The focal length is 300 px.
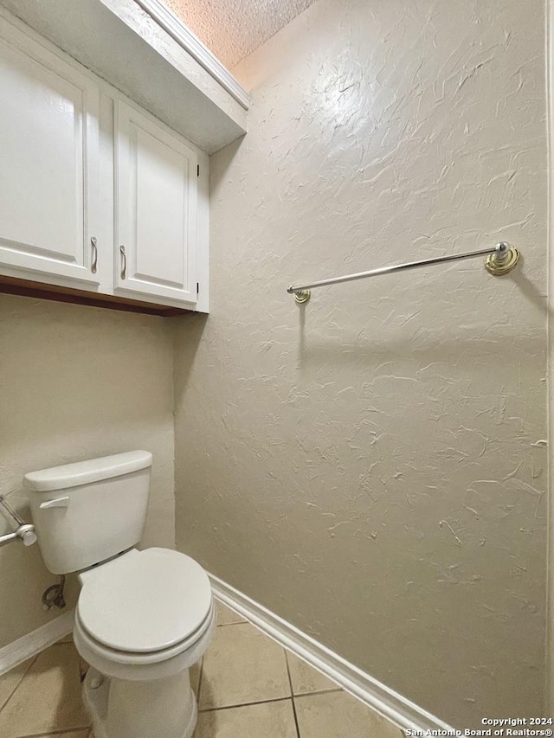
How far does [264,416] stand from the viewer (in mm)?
1200

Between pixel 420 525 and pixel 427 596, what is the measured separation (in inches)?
7.7

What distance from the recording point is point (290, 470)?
1125 mm

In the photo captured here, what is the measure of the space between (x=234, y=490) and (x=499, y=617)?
0.93 meters

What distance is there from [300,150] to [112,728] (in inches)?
73.5

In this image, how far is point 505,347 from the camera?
0.74m

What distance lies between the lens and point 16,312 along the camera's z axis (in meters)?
1.08

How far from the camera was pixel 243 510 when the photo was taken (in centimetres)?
127

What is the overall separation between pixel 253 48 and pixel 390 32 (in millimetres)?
629

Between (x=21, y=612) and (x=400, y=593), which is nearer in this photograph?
(x=400, y=593)

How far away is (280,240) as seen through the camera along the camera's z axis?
1143 mm

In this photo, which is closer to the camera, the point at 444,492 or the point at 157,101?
the point at 444,492

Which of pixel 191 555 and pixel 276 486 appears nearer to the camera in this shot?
pixel 276 486

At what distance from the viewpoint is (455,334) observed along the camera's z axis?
0.80 metres

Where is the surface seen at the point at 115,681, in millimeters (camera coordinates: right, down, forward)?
(-448, 868, 840)

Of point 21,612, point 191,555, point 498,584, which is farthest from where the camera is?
point 191,555

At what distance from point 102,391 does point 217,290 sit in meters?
0.67

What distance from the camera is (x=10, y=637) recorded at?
107 cm

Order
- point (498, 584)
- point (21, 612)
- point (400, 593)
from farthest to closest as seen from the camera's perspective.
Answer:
point (21, 612) > point (400, 593) > point (498, 584)

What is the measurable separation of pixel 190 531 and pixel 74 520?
0.62 metres

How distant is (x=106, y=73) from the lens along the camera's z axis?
40.1 inches

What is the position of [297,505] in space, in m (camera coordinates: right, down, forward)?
(0.07, 0.50, 1.11)

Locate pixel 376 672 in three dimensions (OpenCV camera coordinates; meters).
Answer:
(0.31, 0.95, 0.95)
